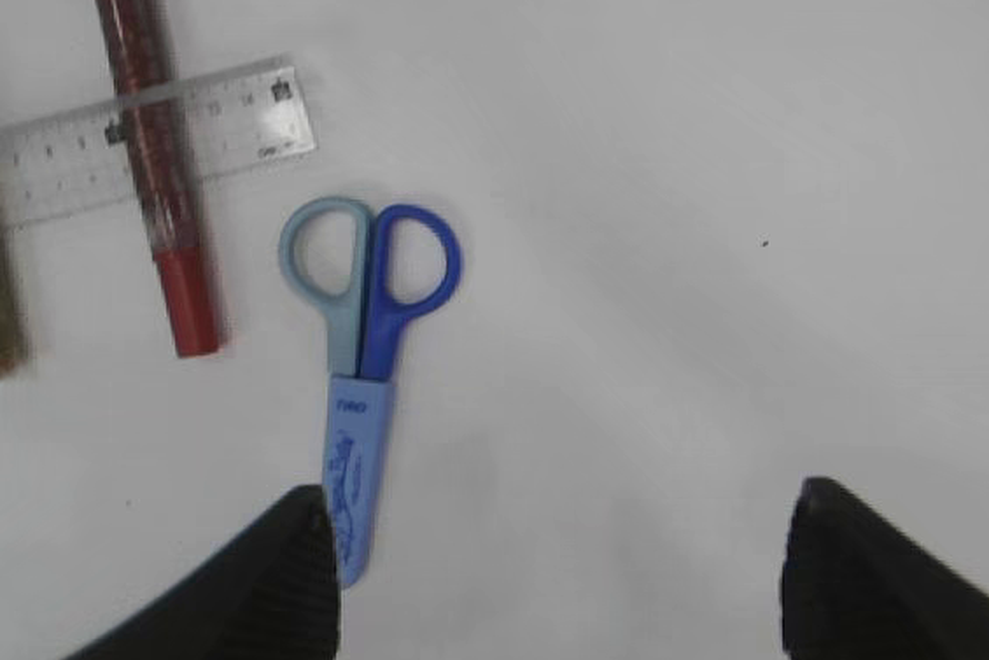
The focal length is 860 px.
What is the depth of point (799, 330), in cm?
26.2
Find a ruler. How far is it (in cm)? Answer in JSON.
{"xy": [63, 158], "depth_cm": 25.9}
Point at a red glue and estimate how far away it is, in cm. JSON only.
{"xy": [154, 147], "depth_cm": 24.9}
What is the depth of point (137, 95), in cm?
24.7
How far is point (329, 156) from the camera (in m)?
0.260
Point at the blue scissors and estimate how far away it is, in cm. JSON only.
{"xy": [357, 359], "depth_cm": 26.1}
